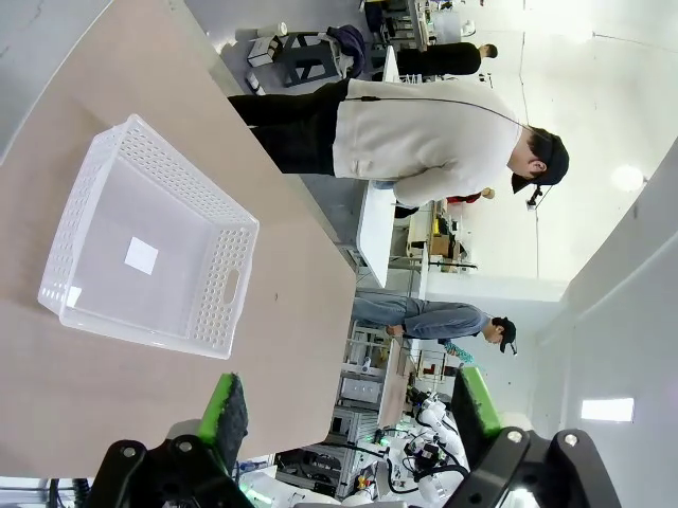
Is the camera closer to the basket at 217,287 than to the point at 265,39?

yes

Could you check which is nearer to the camera, the point at 41,464 or the point at 242,232?

the point at 41,464

So how far is the basket at 217,287 from the point at 404,122?

2.7 feet

How far is the point at 595,153 from me, looking through this camera?

12.8 feet

